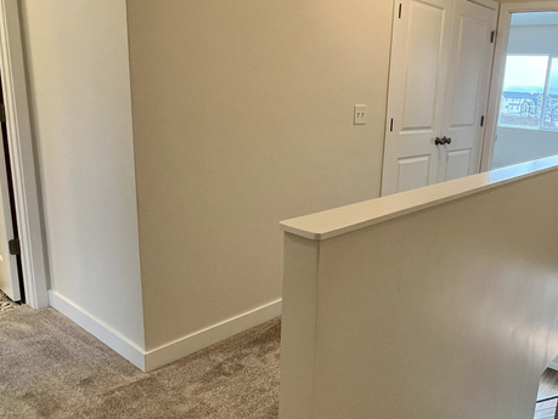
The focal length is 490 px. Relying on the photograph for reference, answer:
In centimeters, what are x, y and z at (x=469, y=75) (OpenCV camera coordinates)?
(160, -110, 386)

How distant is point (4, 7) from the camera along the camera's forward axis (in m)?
2.59

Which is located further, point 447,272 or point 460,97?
point 460,97

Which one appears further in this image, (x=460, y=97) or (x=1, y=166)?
(x=460, y=97)

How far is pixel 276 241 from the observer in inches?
107

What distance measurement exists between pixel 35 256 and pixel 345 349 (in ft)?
7.07

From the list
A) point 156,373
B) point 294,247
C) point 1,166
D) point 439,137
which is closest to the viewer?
point 294,247

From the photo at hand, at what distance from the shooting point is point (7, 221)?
9.59 feet

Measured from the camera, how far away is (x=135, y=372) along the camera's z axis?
232cm

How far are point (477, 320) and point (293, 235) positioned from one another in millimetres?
1159

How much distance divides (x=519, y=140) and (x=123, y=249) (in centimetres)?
659

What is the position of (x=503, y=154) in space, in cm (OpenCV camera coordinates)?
(362, -87, 733)

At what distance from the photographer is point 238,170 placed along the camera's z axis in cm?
244

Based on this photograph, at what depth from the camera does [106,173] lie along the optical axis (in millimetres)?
2274

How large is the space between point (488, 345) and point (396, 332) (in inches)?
33.7

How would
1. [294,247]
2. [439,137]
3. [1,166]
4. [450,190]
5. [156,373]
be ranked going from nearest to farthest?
[294,247]
[450,190]
[156,373]
[1,166]
[439,137]

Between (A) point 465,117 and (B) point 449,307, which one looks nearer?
(B) point 449,307

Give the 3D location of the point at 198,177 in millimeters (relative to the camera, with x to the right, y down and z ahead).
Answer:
(-332, -141, 2309)

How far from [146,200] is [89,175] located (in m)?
0.40

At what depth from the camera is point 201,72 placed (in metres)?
2.21

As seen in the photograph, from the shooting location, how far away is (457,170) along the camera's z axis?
13.3 ft

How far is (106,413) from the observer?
2.05 meters

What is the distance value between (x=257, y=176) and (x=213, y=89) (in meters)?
0.49
